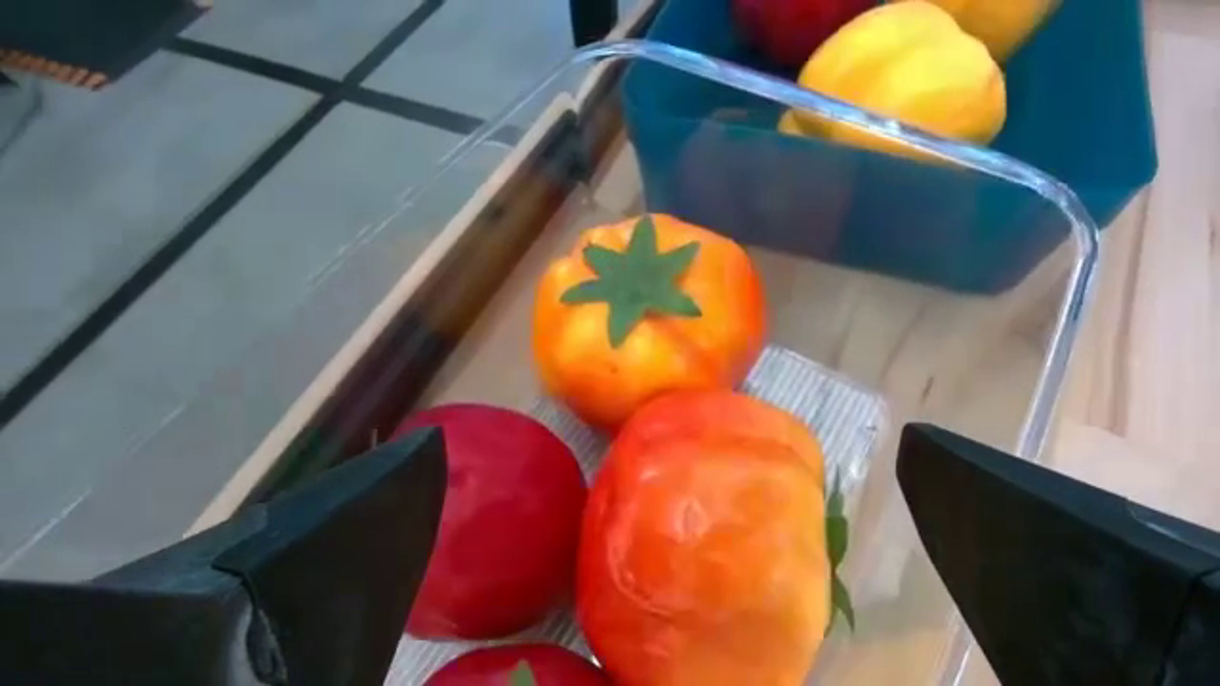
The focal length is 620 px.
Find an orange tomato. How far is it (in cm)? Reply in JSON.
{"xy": [650, 303], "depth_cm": 18.5}
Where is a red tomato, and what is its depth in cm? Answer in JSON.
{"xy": [498, 580], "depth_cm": 15.3}
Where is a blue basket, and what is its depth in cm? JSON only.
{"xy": [904, 218], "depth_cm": 23.2}
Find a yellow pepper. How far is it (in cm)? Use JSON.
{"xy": [900, 65], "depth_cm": 22.9}
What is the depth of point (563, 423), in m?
0.237
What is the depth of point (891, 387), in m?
0.235
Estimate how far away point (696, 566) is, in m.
0.129
